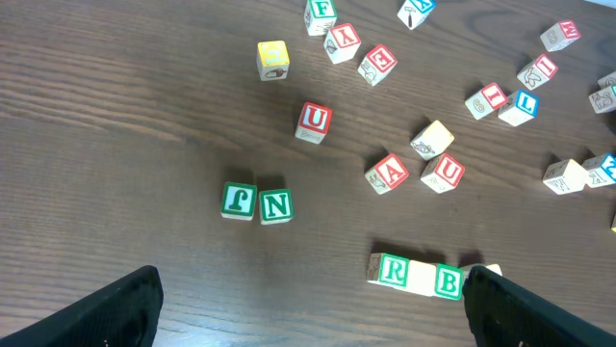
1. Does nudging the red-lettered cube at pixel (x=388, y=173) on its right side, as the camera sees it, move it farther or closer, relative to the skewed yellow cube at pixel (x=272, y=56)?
closer
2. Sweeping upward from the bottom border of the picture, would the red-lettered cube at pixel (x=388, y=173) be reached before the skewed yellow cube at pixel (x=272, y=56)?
yes
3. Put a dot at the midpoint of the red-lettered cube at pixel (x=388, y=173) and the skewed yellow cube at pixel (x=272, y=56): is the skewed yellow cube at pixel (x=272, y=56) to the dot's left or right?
left
